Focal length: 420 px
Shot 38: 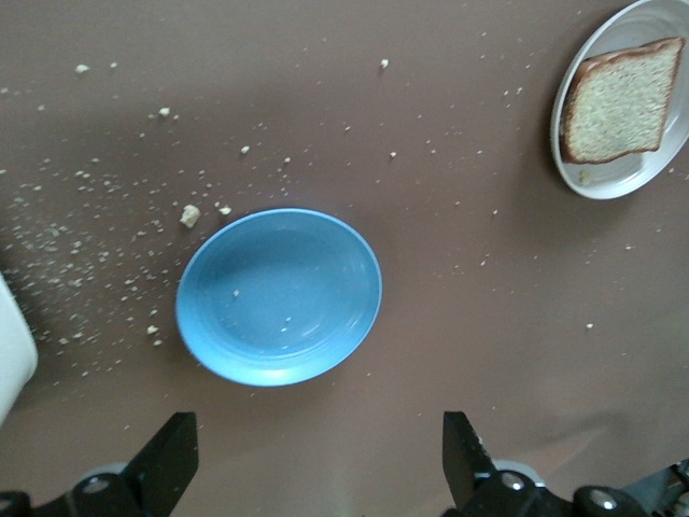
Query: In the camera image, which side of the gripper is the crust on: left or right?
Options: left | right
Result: right
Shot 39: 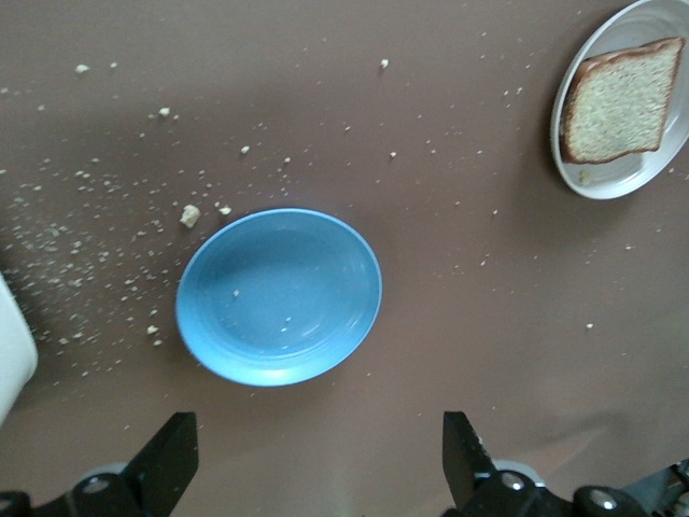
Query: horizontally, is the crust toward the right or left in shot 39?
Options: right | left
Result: right
